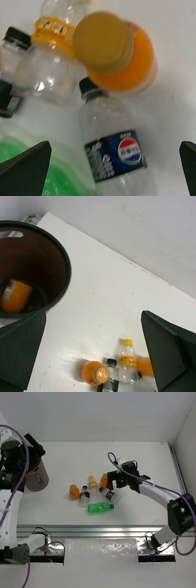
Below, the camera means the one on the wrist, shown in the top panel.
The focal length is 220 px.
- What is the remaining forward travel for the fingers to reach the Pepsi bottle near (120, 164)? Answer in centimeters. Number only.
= 2.0
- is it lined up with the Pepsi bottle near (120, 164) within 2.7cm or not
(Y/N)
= N.
